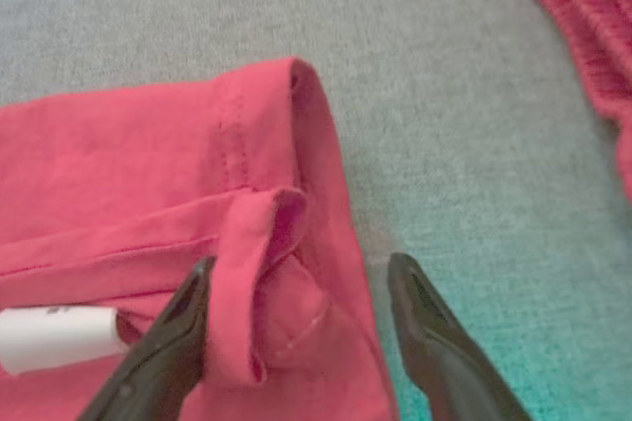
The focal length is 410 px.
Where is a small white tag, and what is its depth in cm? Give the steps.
Location: (53, 336)
Opposite edges: (54, 306), (64, 366)
Size in pixels = √((64 - 54)² + (366 - 306)²) = 61 px
True size ≈ 1.4 cm
Distance = focal length · true size / size in pixels = 410 · 1.4 / 61 = 9.4 cm
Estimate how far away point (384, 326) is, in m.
0.098
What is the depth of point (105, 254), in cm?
9.6
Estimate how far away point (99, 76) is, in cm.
14.0
